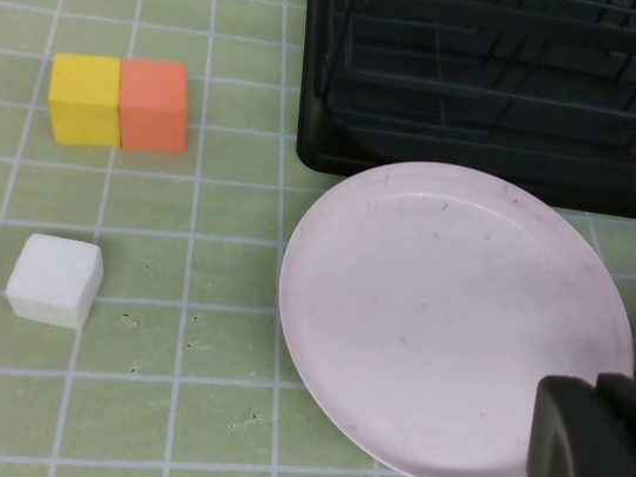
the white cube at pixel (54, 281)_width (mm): 40
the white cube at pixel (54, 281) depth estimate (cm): 33.4
